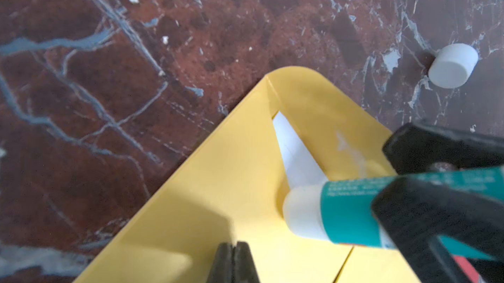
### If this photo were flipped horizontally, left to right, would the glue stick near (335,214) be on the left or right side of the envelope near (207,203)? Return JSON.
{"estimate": "left"}

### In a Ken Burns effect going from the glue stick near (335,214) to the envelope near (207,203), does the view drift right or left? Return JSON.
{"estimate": "left"}

